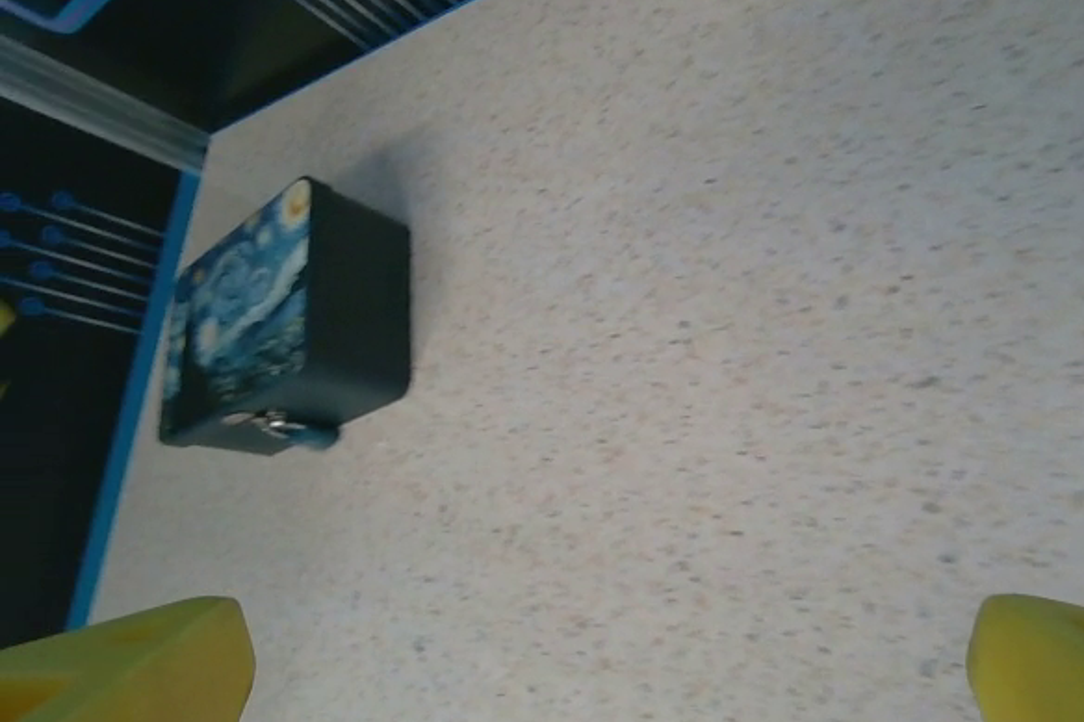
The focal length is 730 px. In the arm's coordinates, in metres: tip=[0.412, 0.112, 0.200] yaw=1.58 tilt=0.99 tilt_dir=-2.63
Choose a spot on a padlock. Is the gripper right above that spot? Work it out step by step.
Padlock: at (273, 424)
Spot straight below the gripper: (949, 630)
Error right in the picture: about -0.358 m
Error up in the picture: about 0.123 m
Picture right, in the arm's axes = (cos(yaw), sin(yaw)) = (cos(1.58), sin(1.58)) = (-0.009, 1.000)
Picture up, in the arm's axes = (-sin(yaw), cos(yaw)) = (-1.000, -0.009)
Move = error right * picture right + error up * picture up = -0.358 * (-0.009, 1.000) + 0.123 * (-1.000, -0.009) = (-0.120, -0.359) m
Goal = tip + move = (0.412, 0.112) + (-0.120, -0.359) = (0.292, -0.247) m
Length of the move = sqrt((-0.120)^2 + (-0.359)^2) = 0.379 m
Lined up (within 0.02 m)? 0.379 >= 0.02, so no
